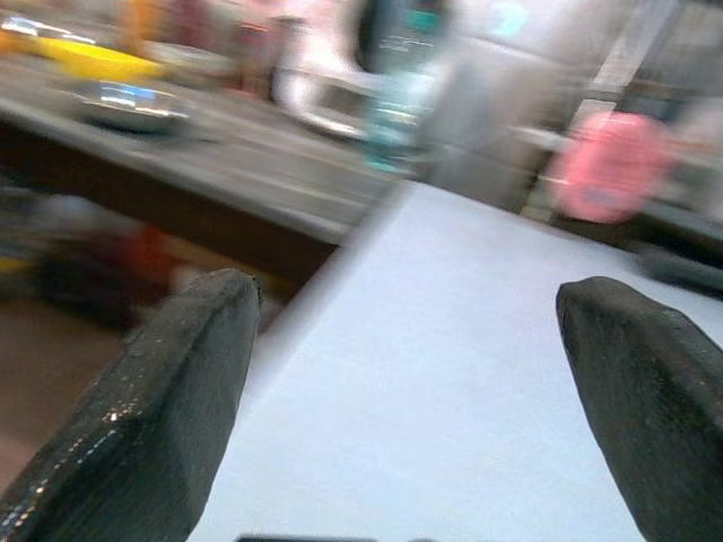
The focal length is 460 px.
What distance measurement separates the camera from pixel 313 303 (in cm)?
29.8

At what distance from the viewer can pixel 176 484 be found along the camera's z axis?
0.064 meters

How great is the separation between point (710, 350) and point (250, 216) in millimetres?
434

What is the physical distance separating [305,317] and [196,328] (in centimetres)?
21.3

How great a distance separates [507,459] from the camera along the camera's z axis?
8.37 inches

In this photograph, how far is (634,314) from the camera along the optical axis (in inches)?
3.02

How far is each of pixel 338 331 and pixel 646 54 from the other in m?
0.644

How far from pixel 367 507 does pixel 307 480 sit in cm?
2.5

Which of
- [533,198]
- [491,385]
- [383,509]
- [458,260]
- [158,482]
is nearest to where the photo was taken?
[158,482]

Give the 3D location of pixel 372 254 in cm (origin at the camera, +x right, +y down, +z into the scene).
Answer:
(1.1, -0.9, 40.0)

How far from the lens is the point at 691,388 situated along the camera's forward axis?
62 millimetres

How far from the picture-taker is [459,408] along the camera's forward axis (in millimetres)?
239

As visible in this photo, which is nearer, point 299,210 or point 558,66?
point 299,210

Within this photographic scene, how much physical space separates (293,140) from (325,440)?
651mm

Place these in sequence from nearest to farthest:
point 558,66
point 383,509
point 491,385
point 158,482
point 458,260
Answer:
point 158,482
point 383,509
point 491,385
point 458,260
point 558,66

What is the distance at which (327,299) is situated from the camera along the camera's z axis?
1.012 ft

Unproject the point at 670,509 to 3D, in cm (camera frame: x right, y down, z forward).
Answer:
(4.6, 3.6, 6.6)

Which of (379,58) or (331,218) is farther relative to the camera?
(379,58)

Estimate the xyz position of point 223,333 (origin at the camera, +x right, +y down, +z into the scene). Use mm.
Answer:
(-23, 12, 77)

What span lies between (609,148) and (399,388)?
51.6cm

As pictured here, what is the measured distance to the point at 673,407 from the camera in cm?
6.4

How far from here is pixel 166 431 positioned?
60 millimetres

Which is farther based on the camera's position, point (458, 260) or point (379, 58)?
point (379, 58)
